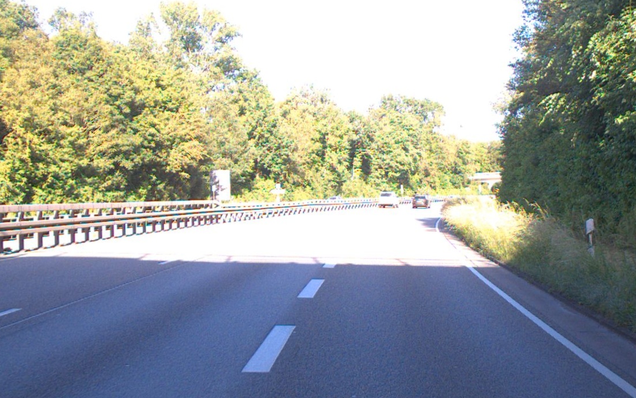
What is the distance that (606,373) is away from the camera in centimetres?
813

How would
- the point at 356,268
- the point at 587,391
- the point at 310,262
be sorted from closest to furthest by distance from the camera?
1. the point at 587,391
2. the point at 356,268
3. the point at 310,262

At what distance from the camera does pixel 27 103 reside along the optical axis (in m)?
67.0

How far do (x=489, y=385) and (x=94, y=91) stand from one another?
75076 millimetres

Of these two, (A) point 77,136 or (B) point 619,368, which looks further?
(A) point 77,136

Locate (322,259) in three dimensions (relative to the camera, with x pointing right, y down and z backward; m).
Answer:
(0.11, 1.38, -22.30)

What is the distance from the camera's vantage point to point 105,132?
7904 centimetres

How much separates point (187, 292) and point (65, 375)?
6.56 m

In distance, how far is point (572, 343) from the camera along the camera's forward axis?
980cm

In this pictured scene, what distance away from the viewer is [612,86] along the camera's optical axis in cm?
2356

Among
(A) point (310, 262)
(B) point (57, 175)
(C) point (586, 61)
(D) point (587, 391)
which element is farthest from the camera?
(B) point (57, 175)

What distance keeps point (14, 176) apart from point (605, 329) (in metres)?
58.4

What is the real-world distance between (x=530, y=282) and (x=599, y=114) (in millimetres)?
10247

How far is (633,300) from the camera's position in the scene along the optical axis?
11.1 meters

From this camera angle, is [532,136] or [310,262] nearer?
[310,262]

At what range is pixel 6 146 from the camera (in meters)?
67.1

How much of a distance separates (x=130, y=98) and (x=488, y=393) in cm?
7597

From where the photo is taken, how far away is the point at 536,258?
17621mm

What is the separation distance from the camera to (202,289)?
15.4 meters

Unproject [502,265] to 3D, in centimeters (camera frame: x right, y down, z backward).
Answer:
(423, 145, -2101)

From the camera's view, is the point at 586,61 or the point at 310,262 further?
the point at 586,61

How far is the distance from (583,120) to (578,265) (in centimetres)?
1242

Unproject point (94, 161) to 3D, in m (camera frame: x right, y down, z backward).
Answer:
(-19.02, -3.02, -80.84)
